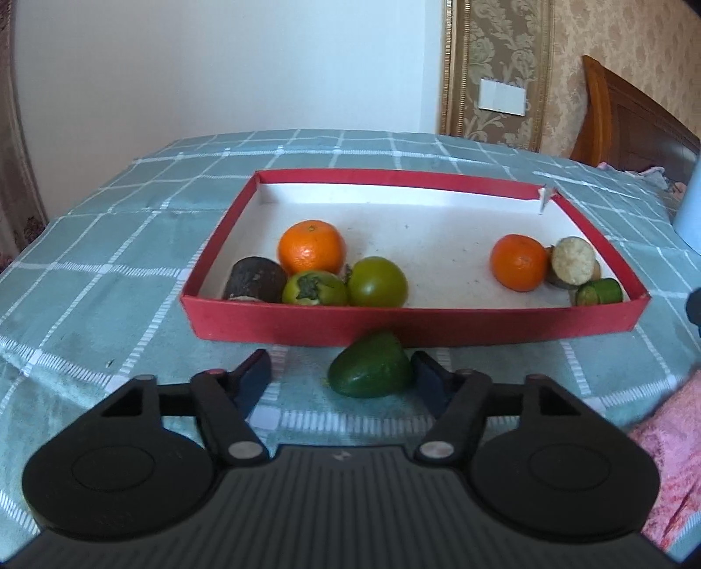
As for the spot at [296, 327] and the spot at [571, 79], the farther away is the spot at [571, 79].
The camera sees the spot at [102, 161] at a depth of 69.2 cm.
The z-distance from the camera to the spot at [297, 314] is 15.2 cm.
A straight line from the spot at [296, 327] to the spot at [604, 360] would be 19.7 cm long.
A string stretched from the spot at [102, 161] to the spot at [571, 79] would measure 153.7 cm.
